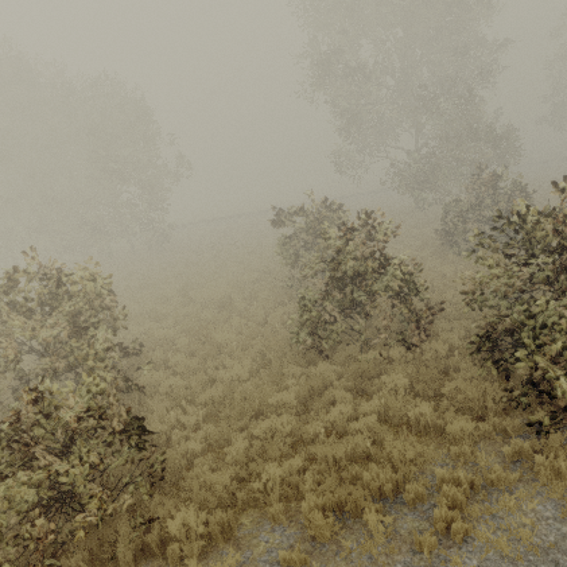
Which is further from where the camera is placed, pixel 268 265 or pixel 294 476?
pixel 268 265

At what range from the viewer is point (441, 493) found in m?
5.62

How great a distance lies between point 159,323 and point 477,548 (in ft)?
39.6

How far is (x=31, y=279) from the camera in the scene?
898 cm

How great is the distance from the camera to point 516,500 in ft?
18.2

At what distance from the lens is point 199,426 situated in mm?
8771

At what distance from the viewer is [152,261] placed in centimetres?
2810

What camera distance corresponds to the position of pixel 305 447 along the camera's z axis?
752 centimetres

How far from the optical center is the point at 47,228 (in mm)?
32521

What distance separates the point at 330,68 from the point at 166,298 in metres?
16.0

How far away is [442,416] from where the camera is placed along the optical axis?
7.57 m

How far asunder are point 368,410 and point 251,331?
5.24 m

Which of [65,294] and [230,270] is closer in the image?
[65,294]

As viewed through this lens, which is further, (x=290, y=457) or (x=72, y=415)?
(x=290, y=457)

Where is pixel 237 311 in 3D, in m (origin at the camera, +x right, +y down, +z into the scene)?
(-1.61, 1.04, 15.13)

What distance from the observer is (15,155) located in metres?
27.2

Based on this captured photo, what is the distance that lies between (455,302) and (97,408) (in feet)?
34.4

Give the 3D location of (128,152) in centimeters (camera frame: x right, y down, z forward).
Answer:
(-990, -826, 2818)

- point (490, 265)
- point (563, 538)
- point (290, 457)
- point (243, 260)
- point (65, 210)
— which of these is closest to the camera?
point (563, 538)

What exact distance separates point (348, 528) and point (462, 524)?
144 centimetres

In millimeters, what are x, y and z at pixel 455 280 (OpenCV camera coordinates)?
(3053, -25, 7619)

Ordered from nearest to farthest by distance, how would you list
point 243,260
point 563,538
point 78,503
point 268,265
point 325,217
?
point 563,538 → point 78,503 → point 325,217 → point 268,265 → point 243,260

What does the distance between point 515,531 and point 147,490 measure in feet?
17.6
